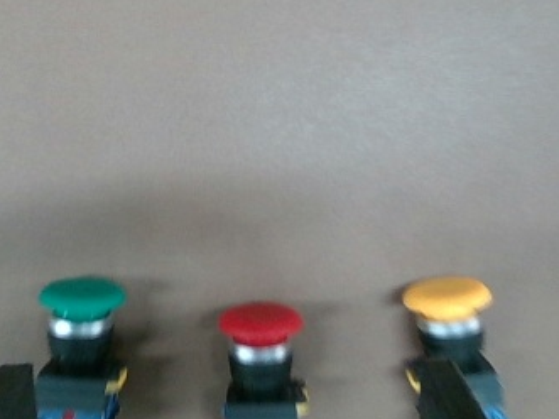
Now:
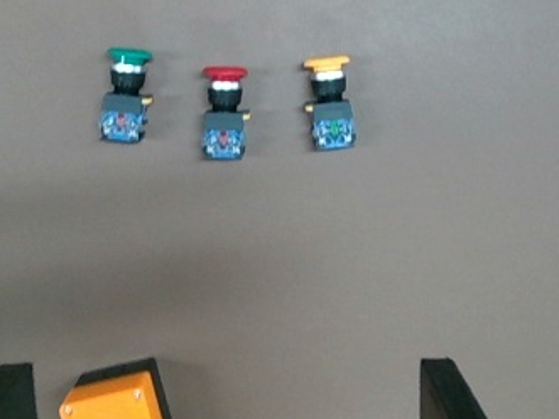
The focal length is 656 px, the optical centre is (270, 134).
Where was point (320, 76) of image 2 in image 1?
[437, 328]
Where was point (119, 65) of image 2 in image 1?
[62, 323]
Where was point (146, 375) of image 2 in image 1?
out of view
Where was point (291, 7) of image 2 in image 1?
[372, 190]
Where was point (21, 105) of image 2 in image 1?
out of view
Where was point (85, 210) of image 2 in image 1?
out of view
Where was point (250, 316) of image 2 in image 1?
out of view
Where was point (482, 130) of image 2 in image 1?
out of view
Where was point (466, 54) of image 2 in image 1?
out of view
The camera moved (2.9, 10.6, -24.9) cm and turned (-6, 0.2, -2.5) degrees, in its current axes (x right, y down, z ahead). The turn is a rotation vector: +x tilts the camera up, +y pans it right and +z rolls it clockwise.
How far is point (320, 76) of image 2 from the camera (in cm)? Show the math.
In image 1: (437, 328)
Lens distortion: small
Corrected for the turn = (437, 328) rotated by (6, -0.2, 2.5) degrees = (423, 262)
Disparity in y = 262 − 76 = 186 px
Pixels from centre = 262 − 134 = 128 px
Depth = (focal length × move down − pixels from centre × move ahead) / disparity = (656 × 10.6 − 128 × (-24.9)) / 186 = (6953.6 − (-3187.2)) / 186 = 10140.8 / 186 = 54.5 cm
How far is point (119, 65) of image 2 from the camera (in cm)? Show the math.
In image 1: (62, 323)
Lens distortion: small
Corrected for the turn = (62, 323) rotated by (6, -0.2, 2.5) degrees = (58, 242)
Disparity in y = 242 − 65 = 177 px
Pixels from centre = 242 − 134 = 108 px
Depth = (focal length × move down − pixels from centre × move ahead) / disparity = (656 × 10.6 − 108 × (-24.9)) / 177 = (6953.6 − (-2689.2)) / 177 = 9642.8 / 177 = 54.5 cm
